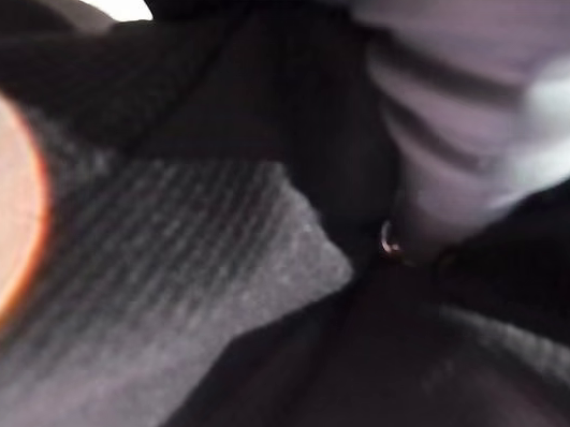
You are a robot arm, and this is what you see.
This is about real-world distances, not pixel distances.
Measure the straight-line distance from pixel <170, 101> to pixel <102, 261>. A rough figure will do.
0.04 m
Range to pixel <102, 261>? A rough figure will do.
0.08 m
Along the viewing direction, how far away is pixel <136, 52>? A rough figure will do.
0.09 m
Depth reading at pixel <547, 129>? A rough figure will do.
0.07 m
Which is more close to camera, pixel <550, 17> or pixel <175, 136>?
pixel <550, 17>
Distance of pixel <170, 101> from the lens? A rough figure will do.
0.09 m
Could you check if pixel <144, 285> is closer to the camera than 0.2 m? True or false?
true
